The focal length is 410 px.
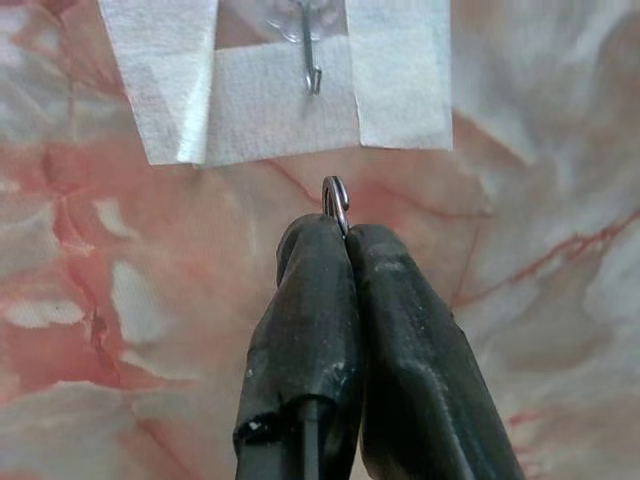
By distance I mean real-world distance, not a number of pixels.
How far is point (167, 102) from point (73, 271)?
0.068 metres

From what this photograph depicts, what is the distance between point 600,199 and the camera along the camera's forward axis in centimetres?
17.5

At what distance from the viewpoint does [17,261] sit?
5.35 inches

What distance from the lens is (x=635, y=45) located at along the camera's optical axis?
0.492ft

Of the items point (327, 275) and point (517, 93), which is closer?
point (327, 275)

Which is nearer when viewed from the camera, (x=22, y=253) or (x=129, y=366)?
(x=22, y=253)

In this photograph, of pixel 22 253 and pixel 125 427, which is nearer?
pixel 22 253

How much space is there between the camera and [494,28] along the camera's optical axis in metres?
0.138

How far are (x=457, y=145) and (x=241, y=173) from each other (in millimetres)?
81

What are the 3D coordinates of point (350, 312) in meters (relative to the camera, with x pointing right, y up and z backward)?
(0.005, -0.012, -0.062)

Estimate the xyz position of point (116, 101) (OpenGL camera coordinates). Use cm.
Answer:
(-6.3, 4.2, -12.5)

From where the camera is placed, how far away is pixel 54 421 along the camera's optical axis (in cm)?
16.0

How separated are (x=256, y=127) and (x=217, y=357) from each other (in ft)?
0.308

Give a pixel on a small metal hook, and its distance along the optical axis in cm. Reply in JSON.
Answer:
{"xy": [310, 62], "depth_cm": 13.2}

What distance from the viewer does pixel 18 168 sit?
0.414 ft

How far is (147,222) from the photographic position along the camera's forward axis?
14.0cm

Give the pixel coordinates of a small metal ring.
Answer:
[335, 198]

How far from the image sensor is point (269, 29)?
12.6cm

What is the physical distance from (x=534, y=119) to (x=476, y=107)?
26 millimetres
